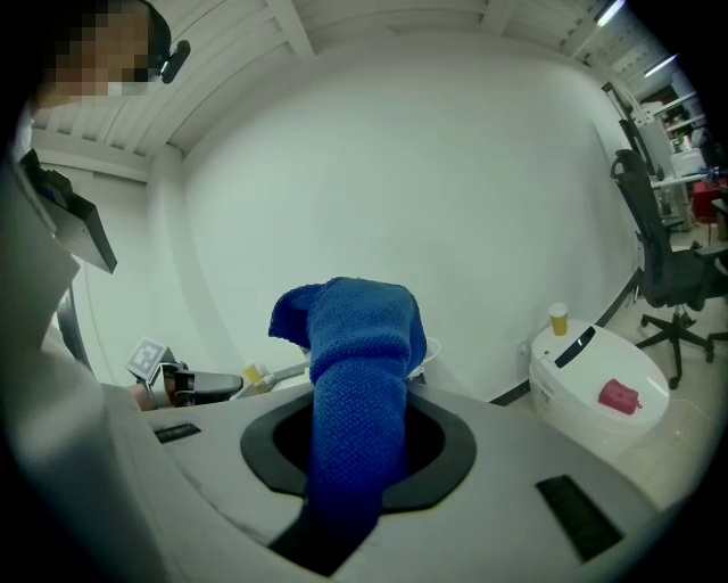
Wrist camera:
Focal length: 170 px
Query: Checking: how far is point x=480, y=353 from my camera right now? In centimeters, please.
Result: 110.1 centimeters
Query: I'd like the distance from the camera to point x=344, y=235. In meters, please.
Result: 1.056 meters
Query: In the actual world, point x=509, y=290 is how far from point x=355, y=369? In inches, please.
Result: 56.1 inches
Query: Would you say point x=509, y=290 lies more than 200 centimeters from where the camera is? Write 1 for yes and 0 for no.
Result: 0
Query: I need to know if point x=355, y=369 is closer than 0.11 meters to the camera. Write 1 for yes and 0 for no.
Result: 1
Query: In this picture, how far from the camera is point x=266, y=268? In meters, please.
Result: 1.098 meters
